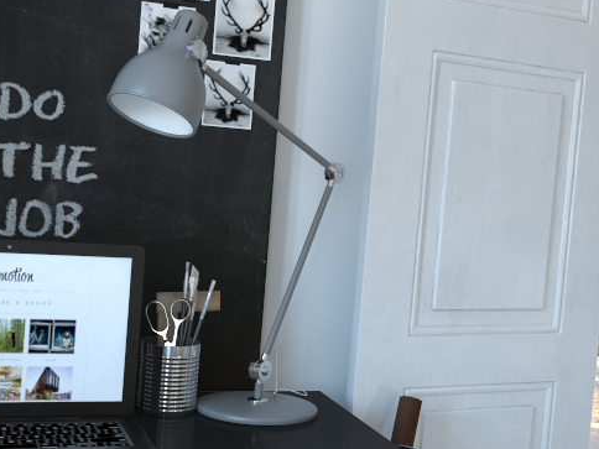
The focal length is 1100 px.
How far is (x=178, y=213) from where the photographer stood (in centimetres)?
225

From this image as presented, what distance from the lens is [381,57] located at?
2224 mm

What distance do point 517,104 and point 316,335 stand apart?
2.22 ft

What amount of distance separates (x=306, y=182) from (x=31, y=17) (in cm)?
65

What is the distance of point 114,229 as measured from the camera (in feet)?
7.26

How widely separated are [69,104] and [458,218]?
0.83 metres

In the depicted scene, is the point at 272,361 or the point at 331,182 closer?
the point at 331,182

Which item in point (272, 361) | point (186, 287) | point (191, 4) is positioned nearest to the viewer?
point (186, 287)

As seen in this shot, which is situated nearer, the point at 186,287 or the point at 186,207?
the point at 186,287

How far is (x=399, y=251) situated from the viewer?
2.29m

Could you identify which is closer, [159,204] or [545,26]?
[159,204]

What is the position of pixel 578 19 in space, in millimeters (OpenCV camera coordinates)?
(632, -467, 2445)

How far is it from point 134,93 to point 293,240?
0.75 metres

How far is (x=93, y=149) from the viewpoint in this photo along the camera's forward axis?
2.19 m

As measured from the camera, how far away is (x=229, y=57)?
225cm

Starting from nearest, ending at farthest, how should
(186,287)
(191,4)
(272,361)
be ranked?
(186,287), (191,4), (272,361)

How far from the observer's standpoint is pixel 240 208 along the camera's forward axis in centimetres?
229

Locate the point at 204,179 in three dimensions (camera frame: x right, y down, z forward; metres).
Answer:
(-0.19, -0.09, 2.26)

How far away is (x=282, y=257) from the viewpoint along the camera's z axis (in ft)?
7.83

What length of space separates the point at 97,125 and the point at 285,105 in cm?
40

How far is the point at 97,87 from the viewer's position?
2.18 m

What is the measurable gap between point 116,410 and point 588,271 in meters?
1.18

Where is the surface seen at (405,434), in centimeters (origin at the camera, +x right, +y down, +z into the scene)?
(22, 43, 224)
